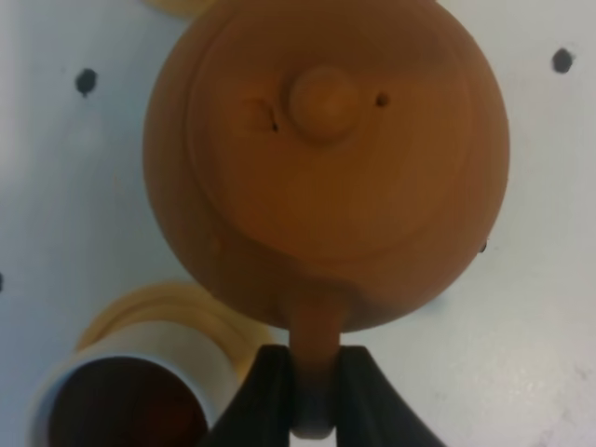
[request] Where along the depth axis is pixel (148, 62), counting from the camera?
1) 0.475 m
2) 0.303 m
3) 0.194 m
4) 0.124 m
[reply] 3
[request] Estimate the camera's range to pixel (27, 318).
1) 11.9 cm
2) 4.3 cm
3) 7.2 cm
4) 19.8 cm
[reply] 4
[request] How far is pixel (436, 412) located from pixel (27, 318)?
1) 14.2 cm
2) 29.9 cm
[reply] 1
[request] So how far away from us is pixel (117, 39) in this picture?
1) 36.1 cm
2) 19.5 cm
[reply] 2
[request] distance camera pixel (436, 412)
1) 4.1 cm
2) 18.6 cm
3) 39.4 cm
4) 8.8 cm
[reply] 2
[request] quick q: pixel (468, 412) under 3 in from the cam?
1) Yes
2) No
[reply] 2
